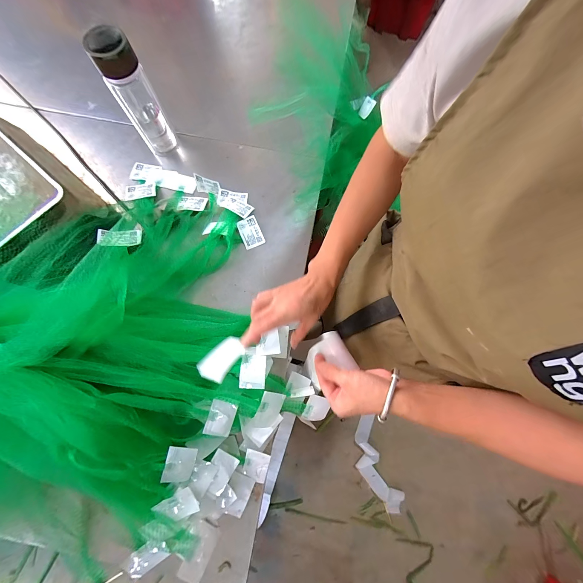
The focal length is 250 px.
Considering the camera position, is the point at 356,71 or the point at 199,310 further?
the point at 356,71

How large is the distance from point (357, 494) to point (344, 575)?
306mm

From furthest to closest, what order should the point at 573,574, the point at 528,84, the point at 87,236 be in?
the point at 573,574 > the point at 87,236 > the point at 528,84

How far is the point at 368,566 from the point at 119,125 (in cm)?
177.5

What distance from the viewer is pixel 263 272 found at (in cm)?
49.9

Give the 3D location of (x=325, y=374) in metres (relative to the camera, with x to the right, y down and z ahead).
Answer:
(0.047, 0.113, 0.335)

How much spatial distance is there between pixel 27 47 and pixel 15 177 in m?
0.44

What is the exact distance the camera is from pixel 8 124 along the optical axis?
0.50 m

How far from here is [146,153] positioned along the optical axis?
55.8cm

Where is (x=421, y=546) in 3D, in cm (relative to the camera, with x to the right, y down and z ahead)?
(55.6, 109.0, 105.1)

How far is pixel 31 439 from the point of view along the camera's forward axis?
1.040ft

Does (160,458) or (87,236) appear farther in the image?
(87,236)

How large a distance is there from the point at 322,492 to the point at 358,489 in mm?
162

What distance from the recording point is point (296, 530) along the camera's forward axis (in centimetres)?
108.3

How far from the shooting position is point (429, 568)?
102.7 cm

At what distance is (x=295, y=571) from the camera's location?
1054 millimetres

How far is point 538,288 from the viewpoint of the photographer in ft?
0.54

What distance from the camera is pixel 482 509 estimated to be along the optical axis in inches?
43.34

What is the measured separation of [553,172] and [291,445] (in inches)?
49.69

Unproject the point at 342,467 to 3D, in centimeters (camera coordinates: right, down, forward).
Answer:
(23.3, 80.0, 111.7)

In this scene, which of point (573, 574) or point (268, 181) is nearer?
point (268, 181)

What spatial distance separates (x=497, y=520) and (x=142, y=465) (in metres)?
1.56

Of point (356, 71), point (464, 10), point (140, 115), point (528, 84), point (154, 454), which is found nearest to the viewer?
point (528, 84)
